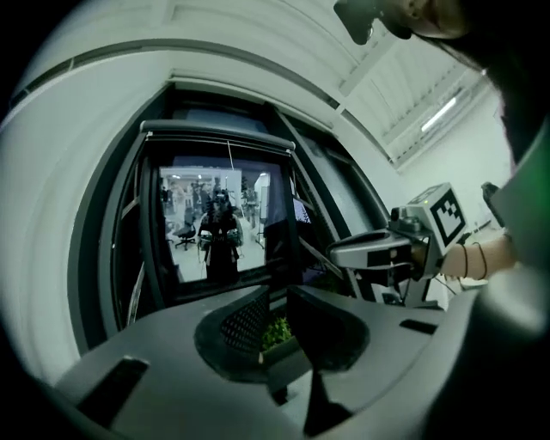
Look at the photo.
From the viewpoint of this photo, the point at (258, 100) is 85.3 cm away.
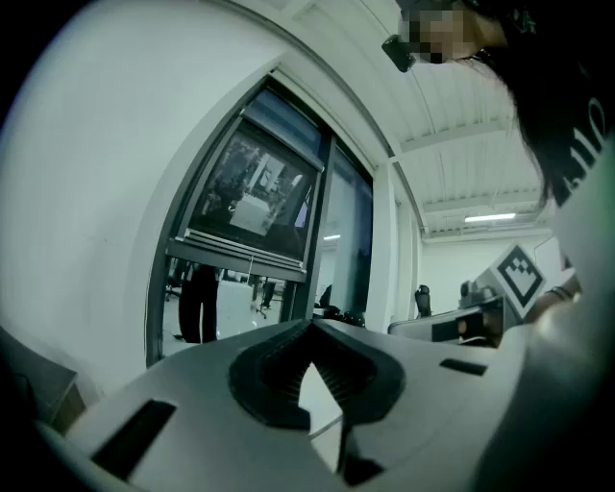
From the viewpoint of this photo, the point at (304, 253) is 94.0 cm away.
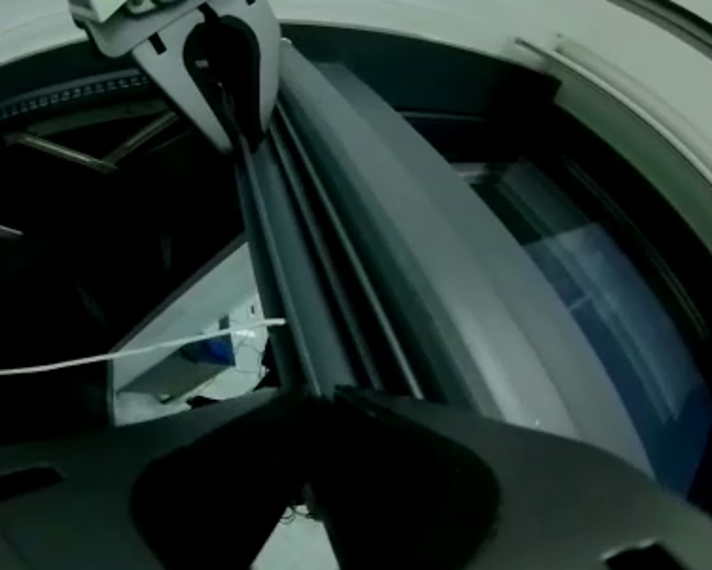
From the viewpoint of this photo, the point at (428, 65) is 40.9 cm away.
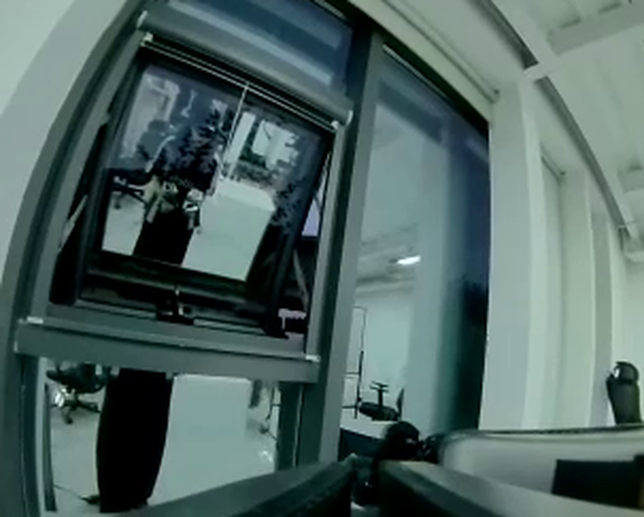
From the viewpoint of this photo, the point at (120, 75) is 71.4 cm away.
